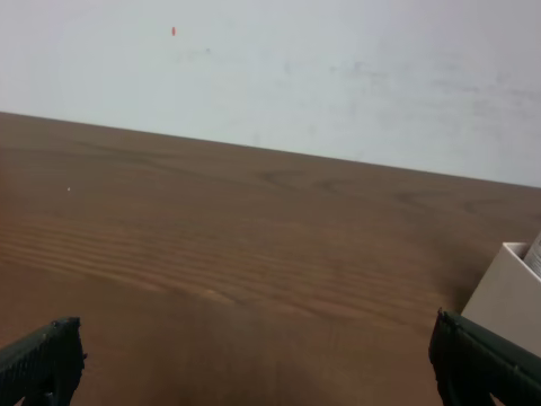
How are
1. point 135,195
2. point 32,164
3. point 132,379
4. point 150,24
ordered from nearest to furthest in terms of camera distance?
point 132,379, point 135,195, point 32,164, point 150,24

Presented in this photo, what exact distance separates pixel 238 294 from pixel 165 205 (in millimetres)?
168

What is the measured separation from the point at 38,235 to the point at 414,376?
14.74 inches

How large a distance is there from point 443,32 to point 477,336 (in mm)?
543

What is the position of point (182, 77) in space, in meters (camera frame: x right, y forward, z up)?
(-0.142, 0.576, 0.201)

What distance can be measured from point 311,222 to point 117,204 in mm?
236

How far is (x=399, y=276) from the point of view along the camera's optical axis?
1.265 feet

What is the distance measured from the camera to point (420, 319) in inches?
13.31

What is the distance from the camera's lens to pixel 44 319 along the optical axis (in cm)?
28.2

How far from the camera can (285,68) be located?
0.556 m

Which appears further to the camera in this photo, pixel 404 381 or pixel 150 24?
pixel 150 24

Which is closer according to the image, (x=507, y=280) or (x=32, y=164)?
(x=507, y=280)

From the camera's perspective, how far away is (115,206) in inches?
16.81

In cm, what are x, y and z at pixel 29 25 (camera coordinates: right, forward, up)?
(-38.2, 55.4, 28.2)

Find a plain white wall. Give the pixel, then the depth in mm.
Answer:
(338, 78), 557 mm

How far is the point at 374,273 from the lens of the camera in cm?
38.5

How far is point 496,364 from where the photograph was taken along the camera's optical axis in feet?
0.239

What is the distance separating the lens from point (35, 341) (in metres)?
0.075
